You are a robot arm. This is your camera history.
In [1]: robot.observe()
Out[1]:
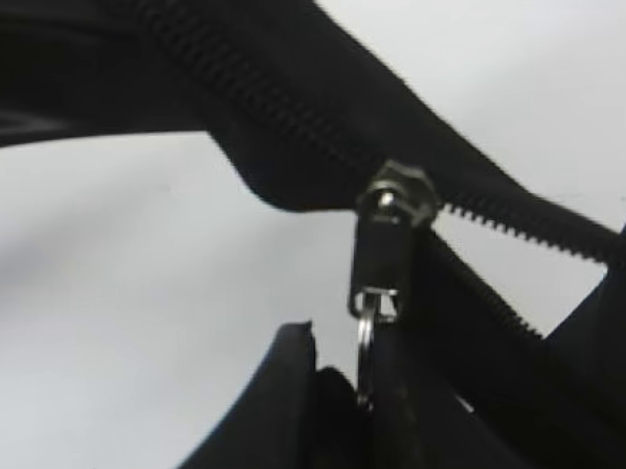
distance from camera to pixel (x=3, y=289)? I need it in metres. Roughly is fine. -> 0.40
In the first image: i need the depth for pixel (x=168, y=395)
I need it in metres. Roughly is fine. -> 0.33
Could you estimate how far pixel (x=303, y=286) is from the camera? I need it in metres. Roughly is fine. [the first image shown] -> 0.34
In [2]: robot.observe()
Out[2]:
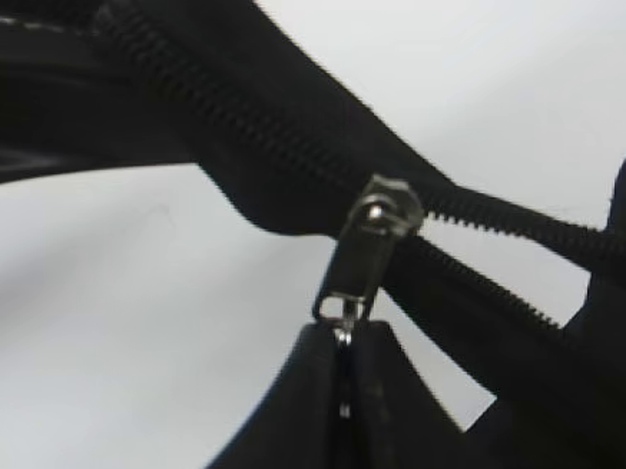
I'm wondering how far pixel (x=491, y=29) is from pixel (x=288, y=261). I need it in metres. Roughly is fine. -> 0.18
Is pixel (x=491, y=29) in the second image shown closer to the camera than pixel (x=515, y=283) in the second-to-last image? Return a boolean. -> false
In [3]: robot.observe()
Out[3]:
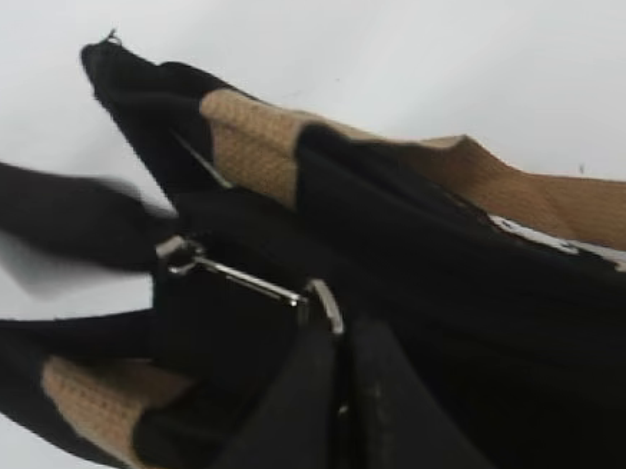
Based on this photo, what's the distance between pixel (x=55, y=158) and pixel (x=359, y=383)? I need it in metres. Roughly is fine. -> 0.40
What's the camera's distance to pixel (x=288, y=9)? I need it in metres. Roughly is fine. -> 0.43
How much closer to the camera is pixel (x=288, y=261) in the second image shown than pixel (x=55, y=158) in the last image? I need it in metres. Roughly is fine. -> 0.10
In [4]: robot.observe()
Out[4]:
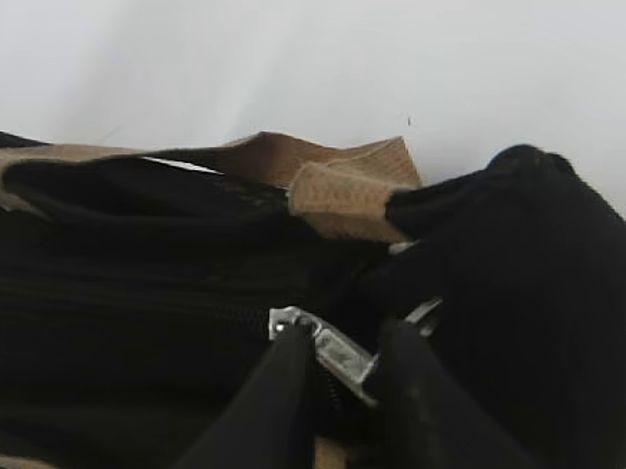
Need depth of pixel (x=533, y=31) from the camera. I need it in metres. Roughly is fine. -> 0.34
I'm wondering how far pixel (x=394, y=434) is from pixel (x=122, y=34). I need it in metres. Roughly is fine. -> 0.42
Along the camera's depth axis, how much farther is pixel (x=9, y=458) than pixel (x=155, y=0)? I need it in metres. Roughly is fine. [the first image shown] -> 0.24
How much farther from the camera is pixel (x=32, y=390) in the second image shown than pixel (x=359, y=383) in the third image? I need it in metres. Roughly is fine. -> 0.27
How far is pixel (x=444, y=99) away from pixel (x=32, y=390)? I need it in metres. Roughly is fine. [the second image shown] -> 0.27
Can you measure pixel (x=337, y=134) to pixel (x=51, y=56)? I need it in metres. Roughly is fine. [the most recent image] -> 0.23
